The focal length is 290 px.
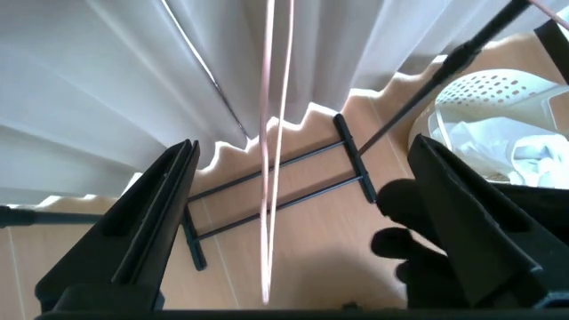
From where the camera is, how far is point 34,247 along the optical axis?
122.4 cm

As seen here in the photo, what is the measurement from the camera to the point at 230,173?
1256mm

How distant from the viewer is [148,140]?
3.032ft

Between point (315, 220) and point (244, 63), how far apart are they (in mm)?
717

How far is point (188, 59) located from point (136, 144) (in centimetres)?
44.8

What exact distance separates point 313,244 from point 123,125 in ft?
2.653

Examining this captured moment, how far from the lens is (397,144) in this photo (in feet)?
4.109

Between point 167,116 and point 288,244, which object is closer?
point 167,116

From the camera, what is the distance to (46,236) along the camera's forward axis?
123.2 centimetres

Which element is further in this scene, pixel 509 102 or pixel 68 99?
pixel 509 102

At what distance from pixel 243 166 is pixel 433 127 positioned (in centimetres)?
74.3

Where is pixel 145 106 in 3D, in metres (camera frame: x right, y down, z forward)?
(-0.329, -0.128, 0.703)

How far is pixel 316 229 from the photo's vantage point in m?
1.191

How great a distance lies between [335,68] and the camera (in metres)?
0.955

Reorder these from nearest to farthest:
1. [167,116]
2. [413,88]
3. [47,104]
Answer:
[47,104] → [167,116] → [413,88]

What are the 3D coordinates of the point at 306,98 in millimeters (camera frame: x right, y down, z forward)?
(95, -235, 1129)

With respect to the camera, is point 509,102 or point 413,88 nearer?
point 509,102

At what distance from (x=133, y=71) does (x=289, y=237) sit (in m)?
0.844

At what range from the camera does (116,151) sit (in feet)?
2.959

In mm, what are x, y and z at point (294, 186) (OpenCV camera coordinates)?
(55, 114, 1233)

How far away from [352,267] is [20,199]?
1.303 m

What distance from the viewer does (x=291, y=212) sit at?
121.2cm

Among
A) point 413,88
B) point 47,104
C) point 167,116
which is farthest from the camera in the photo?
point 413,88
